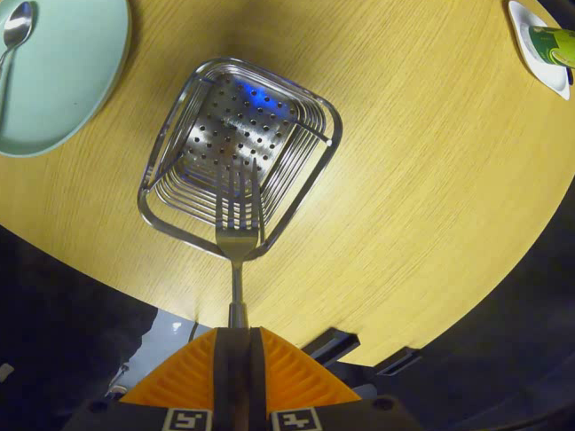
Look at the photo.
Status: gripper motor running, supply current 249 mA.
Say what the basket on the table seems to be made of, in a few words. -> Shiny metal
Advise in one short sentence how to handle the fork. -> Grip it by the handle and keep the tines pointed away from people.
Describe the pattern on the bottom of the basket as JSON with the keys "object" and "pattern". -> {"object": "basket bottom", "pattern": "rows of small round holes"}
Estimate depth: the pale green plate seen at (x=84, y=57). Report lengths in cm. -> 16
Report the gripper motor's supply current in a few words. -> 249 mA
